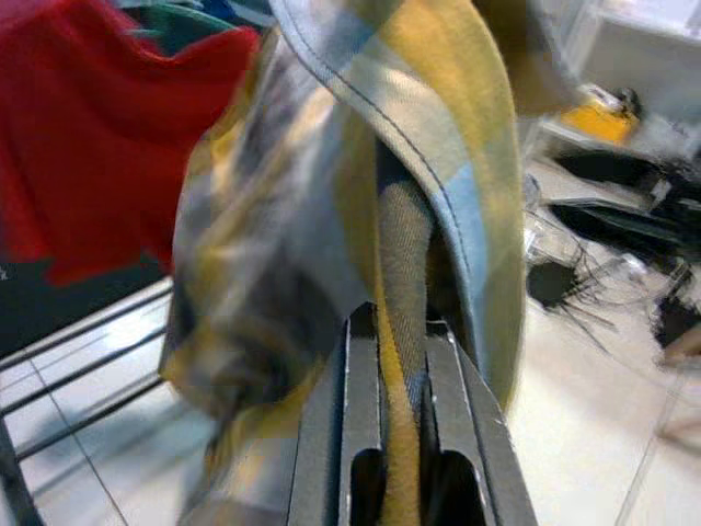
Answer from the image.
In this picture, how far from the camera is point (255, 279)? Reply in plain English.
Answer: In camera coordinates, point (255, 279) has a depth of 18.1 cm.
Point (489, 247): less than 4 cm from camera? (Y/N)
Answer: N.
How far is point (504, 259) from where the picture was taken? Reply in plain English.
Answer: Along the camera's viewing axis, point (504, 259) is 10.0 cm out.
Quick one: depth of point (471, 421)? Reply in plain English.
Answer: In this image, the depth of point (471, 421) is roughly 6.9 cm.
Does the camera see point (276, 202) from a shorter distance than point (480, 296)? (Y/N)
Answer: N.
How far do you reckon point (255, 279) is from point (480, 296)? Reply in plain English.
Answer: The straight-line distance between point (255, 279) and point (480, 296) is 10.9 cm.
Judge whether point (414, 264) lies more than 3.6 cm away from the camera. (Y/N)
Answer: Y.
